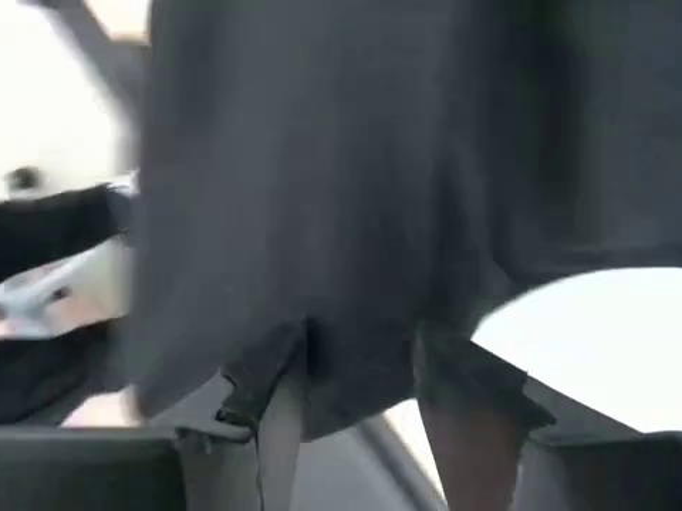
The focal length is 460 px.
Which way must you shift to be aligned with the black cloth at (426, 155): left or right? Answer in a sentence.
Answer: Aligning the TCP with the black cloth at (426, 155) requires a shift to the right.
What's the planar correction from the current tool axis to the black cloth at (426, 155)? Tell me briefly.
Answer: The gripper should go 2.0 centimeters right and 3.8 centimeters up.
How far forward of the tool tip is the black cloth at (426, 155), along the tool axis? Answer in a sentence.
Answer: The along-axis distance from the fingertips to the black cloth at (426, 155) works out to 3.0 centimeters.
